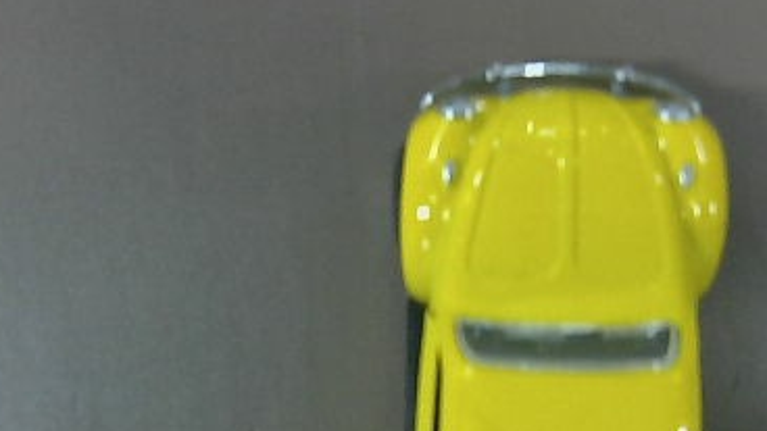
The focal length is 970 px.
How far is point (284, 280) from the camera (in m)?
0.170
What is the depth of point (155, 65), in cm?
16.7
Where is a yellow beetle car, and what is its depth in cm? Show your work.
Location: (563, 186)
Edge pixels: (413, 420), (701, 420)
Span in the image = 701 − 413 = 288 px
Physical span ≈ 4.1 cm
Depth = focal length × physical span ÷ span in the image = 970 × 4.1 ÷ 288 = 13.8 cm
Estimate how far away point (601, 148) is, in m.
0.137
